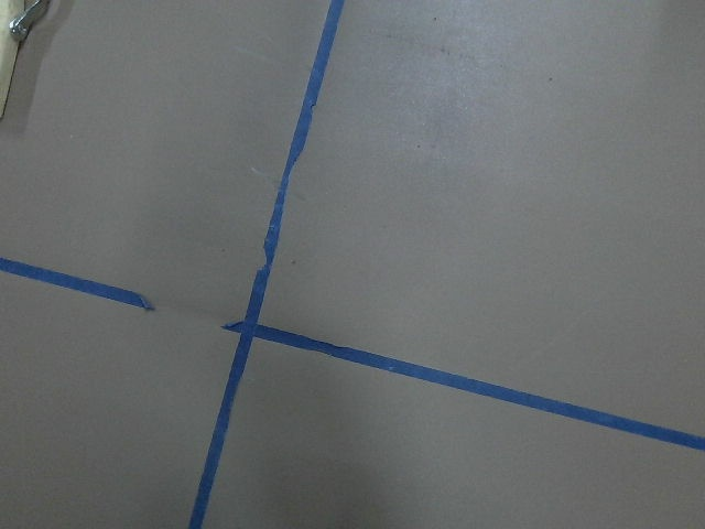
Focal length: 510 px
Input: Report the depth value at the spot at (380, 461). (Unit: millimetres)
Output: Around 386 mm.
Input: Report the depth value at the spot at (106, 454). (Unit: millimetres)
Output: Around 384 mm.
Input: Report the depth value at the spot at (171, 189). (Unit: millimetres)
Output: Around 388 mm.
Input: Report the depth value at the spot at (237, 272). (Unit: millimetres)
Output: Around 388 mm.
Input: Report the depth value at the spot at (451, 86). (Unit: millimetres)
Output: Around 392 mm.
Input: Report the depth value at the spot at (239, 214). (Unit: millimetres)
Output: Around 389 mm.
